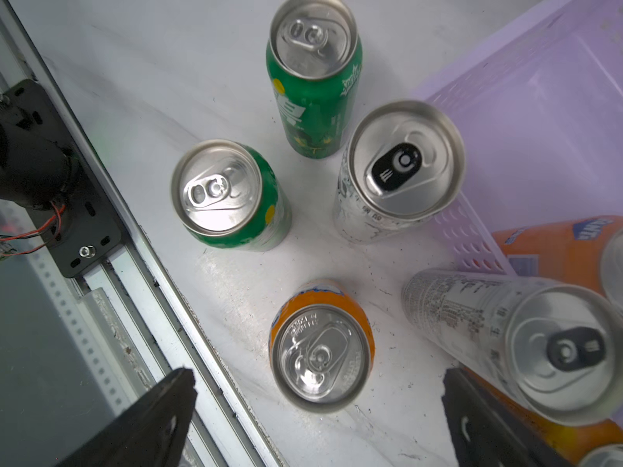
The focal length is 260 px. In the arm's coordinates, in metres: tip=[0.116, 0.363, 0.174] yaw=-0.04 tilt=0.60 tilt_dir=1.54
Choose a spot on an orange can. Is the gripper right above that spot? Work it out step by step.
Orange can: at (322, 349)
Spot straight below the gripper: (320, 346)
Offset right in the picture: about 0.001 m
Offset up in the picture: about -0.001 m
Picture right, in the arm's axes = (cos(yaw), sin(yaw)) = (cos(-0.04), sin(-0.04)) = (0.999, -0.040)
Picture up, in the arm's axes = (-sin(yaw), cos(yaw)) = (0.040, 0.999)
Move = offset right * picture right + offset up * picture up = 0.001 * (0.999, -0.040) + (-0.001) * (0.040, 0.999) = (0.001, -0.001) m
New position = tip + move = (0.116, 0.363) + (0.001, -0.001) = (0.117, 0.362) m
Length of the move = sqrt(0.001^2 + (-0.001)^2) = 0.001 m
Lined up (within 0.02 m)? 0.001 < 0.02, so yes
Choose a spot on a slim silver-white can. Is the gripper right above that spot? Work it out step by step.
Slim silver-white can: at (403, 159)
Spot straight below the gripper: (320, 346)
Offset right in the picture: about 0.038 m
Offset up in the picture: about 0.087 m
Picture right, in the arm's axes = (cos(yaw), sin(yaw)) = (cos(-0.04), sin(-0.04)) = (0.999, -0.040)
Picture up, in the arm's axes = (-sin(yaw), cos(yaw)) = (0.040, 0.999)
Move = offset right * picture right + offset up * picture up = 0.038 * (0.999, -0.040) + 0.087 * (0.040, 0.999) = (0.041, 0.085) m
New position = tip + move = (0.116, 0.363) + (0.041, 0.085) = (0.157, 0.448) m
Length of the move = sqrt(0.041^2 + 0.085^2) = 0.094 m
Lined up (within 0.02 m)? 0.094 >= 0.02, so no
